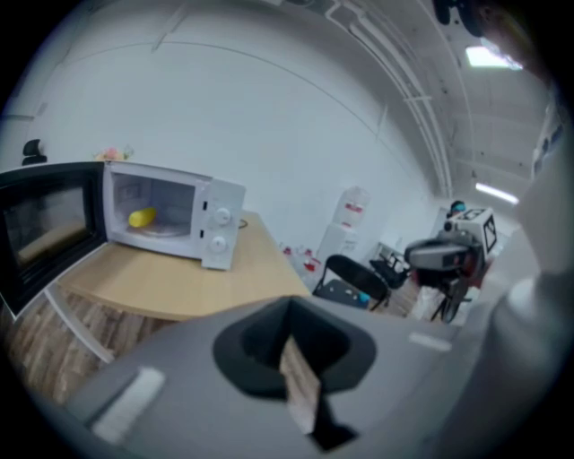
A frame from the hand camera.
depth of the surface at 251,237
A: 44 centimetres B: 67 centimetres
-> B
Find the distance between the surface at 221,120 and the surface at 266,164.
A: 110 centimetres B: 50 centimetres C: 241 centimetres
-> B
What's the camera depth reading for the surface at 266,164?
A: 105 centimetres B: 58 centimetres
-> A
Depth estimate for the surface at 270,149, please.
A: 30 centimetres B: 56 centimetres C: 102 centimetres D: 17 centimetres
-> C
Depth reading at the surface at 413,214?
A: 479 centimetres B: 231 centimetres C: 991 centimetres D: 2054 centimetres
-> B
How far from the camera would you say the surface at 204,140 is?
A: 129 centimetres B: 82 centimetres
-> B
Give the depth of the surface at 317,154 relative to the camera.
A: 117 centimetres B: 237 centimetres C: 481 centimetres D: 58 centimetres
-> A
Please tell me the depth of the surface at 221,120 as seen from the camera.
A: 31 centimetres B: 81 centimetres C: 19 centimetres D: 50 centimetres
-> B
